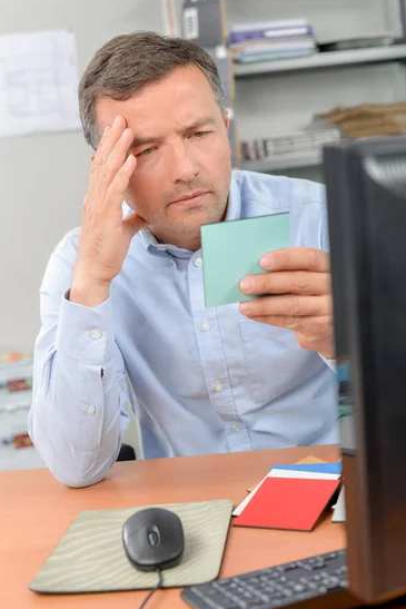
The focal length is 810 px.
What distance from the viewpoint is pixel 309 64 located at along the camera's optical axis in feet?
9.23

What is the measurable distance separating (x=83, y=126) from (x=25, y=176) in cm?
170

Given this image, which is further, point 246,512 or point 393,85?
point 393,85

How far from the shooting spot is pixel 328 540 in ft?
3.07

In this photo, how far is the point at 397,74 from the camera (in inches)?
124

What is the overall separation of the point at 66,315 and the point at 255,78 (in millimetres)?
2060

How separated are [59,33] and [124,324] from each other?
198cm

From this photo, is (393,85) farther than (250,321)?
Yes

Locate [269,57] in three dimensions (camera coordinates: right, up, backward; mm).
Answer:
(228, 843, -2787)

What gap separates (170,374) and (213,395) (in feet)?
0.29

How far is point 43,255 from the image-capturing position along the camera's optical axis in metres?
3.22

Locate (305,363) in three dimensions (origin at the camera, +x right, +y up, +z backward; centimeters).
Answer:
(18, -10, -144)

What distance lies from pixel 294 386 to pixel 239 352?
12 centimetres

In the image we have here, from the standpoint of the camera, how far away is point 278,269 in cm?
108

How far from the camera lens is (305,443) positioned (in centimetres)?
144

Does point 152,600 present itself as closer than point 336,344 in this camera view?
No

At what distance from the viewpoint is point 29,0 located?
3.10 m

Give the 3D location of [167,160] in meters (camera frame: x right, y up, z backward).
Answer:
(-0.06, 0.24, -1.35)

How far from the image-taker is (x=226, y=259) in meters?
1.05

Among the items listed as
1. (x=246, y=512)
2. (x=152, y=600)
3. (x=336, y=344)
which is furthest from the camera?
(x=246, y=512)

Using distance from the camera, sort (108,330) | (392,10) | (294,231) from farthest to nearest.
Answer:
(392,10) > (294,231) > (108,330)

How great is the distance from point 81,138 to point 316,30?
99 centimetres

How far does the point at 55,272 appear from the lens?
1.45m
